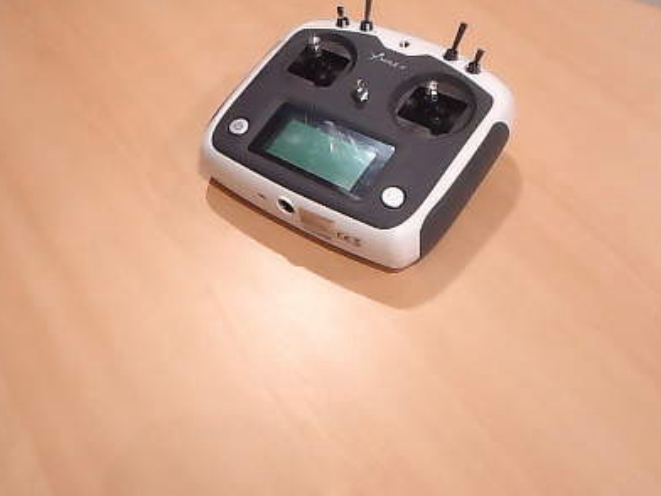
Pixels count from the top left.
Q1. Is the small screen at (360,145) more distant from the camera than 250 mm?
A1. yes

Q2. So how far away from us is the point at (623,172) in this picture?
A2. roughly 518 mm

Q3. Find the distance between the point at (555,115) and the camera.
A3. roughly 553 mm

Q4. How far is the point at (405,324) located from the small screen at (360,145)?
A4. roughly 114 mm

Q5. Depth of the point at (405,324) from the viewer?
A5. roughly 456 mm

Q6. Let me know the depth of the point at (413,97).
A6. roughly 496 mm

Q7. Give the depth of the point at (56,326) relative to the camera.
A7. roughly 465 mm

Q8. the depth at the point at (388,194)?
A8. roughly 458 mm

